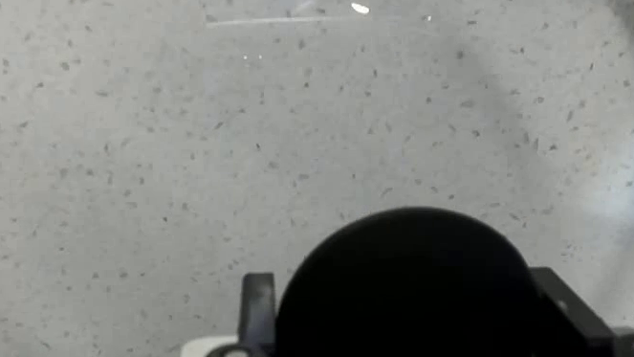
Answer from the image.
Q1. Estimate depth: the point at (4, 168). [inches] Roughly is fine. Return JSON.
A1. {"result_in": 10}

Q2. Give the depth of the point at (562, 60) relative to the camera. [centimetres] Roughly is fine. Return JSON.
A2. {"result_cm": 26}

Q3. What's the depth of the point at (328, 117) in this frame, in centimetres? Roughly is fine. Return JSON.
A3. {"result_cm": 26}

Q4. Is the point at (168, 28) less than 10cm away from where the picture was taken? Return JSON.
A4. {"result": false}

